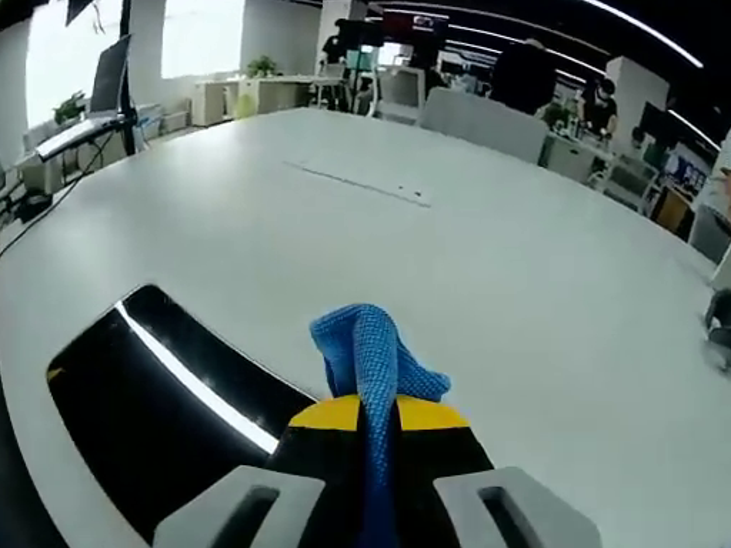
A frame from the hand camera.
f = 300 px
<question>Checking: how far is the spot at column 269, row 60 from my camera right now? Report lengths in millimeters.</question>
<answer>Depth: 3384 mm.</answer>
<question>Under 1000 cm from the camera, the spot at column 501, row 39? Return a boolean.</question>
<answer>true</answer>
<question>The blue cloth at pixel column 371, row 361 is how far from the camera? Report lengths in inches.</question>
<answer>The depth is 4.3 in.</answer>
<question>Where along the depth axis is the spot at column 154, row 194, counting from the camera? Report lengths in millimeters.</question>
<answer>The camera is 410 mm from the spot at column 154, row 194.</answer>
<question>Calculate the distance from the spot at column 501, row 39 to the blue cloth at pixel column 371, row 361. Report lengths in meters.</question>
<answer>The distance is about 6.290 m.</answer>
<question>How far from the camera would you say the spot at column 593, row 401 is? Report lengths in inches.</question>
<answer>The depth is 7.7 in.</answer>
